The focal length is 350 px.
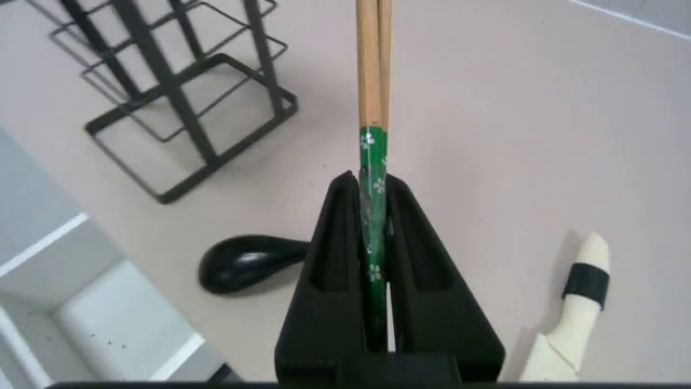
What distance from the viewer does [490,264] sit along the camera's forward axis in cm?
24.7

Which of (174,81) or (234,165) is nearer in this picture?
(174,81)

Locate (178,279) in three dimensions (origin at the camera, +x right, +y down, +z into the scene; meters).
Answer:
(-0.108, 0.055, 0.233)

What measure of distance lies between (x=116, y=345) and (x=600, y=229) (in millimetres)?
706

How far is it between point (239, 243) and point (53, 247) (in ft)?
1.72

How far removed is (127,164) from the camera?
0.28 m

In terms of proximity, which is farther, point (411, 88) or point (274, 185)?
point (411, 88)

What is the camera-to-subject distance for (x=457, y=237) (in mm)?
259

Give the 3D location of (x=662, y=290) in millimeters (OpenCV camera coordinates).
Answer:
(222, 65, 241)

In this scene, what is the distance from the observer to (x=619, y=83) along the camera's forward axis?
15.21 inches

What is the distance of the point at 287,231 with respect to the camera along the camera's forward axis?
10.09 inches

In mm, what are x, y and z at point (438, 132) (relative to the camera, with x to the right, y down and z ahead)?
(89, -58, 324)

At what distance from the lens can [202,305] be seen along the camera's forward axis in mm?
223

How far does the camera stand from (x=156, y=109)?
0.32m

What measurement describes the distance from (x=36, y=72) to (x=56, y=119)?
0.280ft

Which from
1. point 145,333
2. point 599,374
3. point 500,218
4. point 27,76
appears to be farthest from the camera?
point 145,333

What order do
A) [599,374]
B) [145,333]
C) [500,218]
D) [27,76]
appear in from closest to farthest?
[599,374] < [500,218] < [27,76] < [145,333]

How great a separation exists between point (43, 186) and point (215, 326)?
1.35 metres

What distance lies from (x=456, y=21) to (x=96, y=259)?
0.71 meters

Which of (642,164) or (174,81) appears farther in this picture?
(642,164)

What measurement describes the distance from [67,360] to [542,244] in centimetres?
67.1

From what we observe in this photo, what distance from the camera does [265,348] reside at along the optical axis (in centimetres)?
20.9

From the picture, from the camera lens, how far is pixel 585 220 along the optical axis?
0.27m
